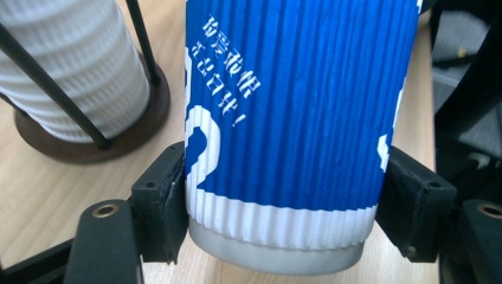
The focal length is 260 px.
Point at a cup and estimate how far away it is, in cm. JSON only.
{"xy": [297, 63], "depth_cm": 5.4}
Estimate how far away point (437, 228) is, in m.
0.07
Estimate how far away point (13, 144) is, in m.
0.18
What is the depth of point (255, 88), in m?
0.06
